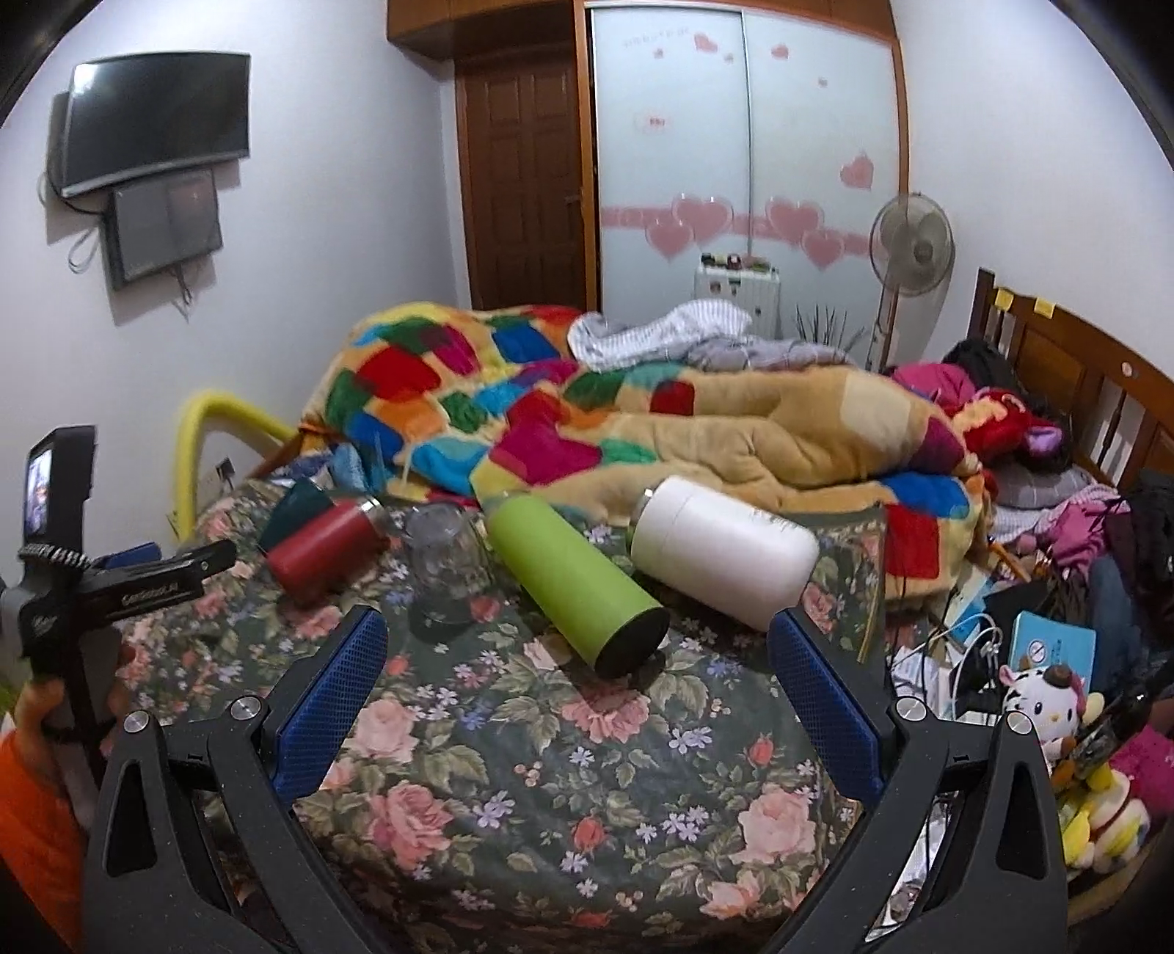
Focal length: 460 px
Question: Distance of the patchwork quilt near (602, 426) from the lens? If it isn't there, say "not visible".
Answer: 773 mm.

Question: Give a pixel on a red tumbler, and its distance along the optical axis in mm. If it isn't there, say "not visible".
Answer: (327, 547), 375 mm

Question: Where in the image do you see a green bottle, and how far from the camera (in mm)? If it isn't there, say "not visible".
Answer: (573, 580), 312 mm

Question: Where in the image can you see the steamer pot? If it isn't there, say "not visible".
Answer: not visible

